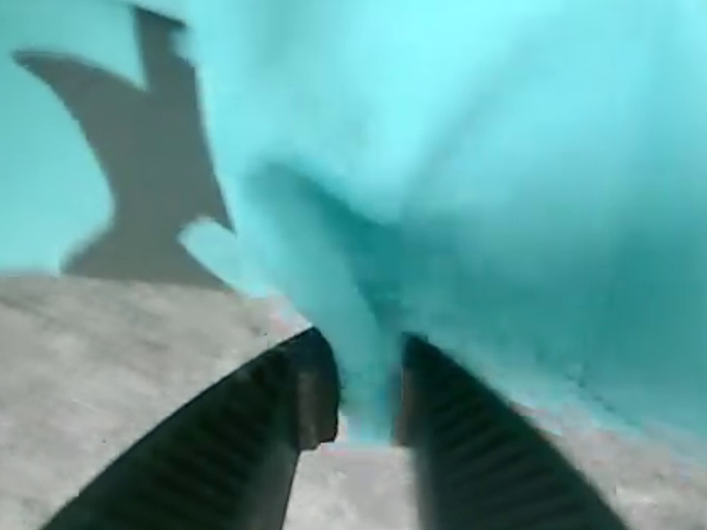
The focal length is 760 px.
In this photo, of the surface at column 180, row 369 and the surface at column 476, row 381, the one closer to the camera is the surface at column 476, row 381.
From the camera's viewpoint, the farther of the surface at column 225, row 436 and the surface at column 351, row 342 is the surface at column 351, row 342.
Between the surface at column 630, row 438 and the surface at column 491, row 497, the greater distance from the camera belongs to the surface at column 630, row 438.
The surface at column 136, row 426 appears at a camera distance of 15.8 centimetres.
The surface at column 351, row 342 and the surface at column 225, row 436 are 2.9 centimetres apart.
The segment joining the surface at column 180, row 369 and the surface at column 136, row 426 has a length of 2.1 centimetres.
